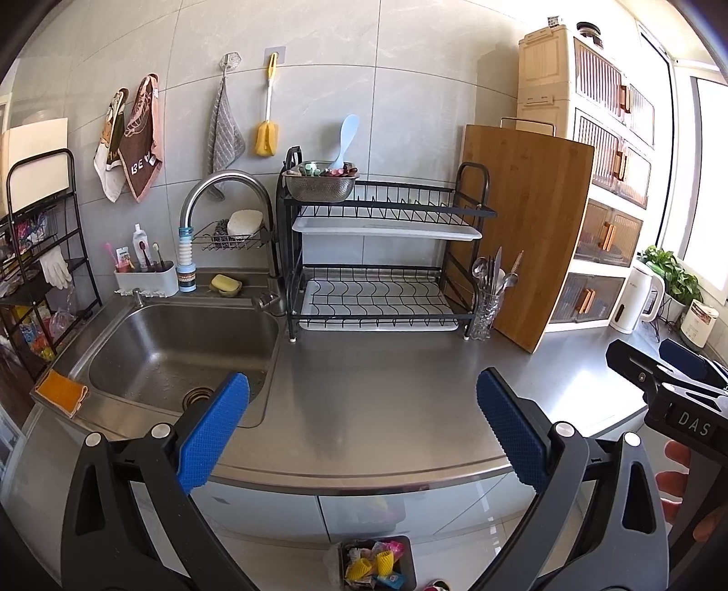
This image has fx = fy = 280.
Query: Depth estimate for the sink at (178,350), please.
Result: 77.4 cm
Query: Tell me whether the steel counter at (387,377) is closer to the camera than the metal colander at (321,181).
Result: No
Query: Tell me the distance from the camera to the dish rack at (377,254).
Result: 79.5 cm
Query: Along the viewing direction, how far away is the leaning wooden board at (528,237)?
Result: 54.5 cm
Query: Estimate depth: pixel (357,257).
Result: 79.5 cm
Query: For this image, is the camera closer to pixel (487,485) or not, when compared with pixel (460,305)?
Result: Yes
Query: which one closer to camera, pixel (495,390) or pixel (460,459)?
Result: Pixel (495,390)
Query: Estimate depth: pixel (442,167).
Result: 68.1 cm
